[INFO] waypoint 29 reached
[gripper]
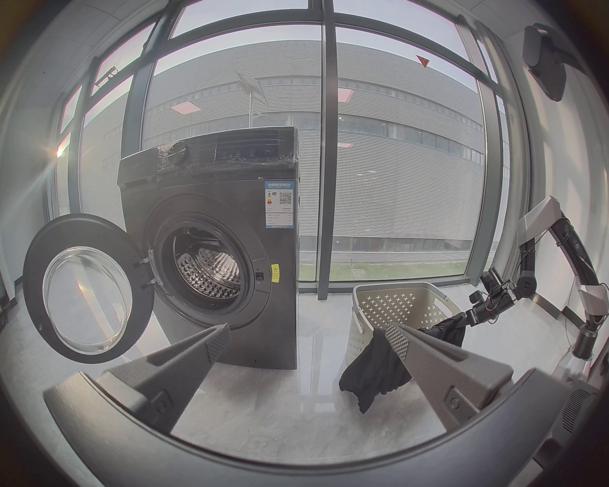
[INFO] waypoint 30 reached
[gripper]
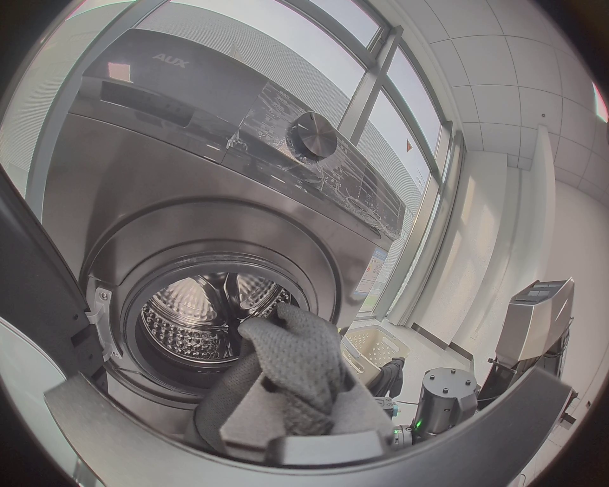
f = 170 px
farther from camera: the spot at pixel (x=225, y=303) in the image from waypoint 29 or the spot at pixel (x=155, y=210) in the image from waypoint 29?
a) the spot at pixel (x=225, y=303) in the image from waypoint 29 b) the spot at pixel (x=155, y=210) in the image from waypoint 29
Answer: a)
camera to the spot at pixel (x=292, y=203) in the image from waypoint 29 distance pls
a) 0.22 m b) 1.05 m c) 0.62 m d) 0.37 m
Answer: d)
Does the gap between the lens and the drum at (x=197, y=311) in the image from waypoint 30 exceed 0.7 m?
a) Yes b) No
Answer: b)
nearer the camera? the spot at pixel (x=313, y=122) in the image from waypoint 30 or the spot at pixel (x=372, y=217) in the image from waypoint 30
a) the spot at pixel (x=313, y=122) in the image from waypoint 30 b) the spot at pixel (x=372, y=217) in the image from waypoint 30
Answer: a)
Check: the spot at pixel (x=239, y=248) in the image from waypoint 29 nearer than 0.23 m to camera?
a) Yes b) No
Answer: b)
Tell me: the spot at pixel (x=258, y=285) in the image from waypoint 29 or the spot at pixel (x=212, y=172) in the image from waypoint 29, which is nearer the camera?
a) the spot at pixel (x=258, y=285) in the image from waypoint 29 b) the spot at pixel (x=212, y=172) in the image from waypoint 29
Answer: b)
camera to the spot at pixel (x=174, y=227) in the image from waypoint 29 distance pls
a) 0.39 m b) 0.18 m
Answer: a)
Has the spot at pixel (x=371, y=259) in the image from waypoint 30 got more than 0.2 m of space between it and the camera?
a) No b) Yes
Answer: b)
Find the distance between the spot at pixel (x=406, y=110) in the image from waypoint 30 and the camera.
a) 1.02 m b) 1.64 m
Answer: a)
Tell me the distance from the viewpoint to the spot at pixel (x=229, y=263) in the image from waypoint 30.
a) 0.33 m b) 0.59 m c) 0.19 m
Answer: c)
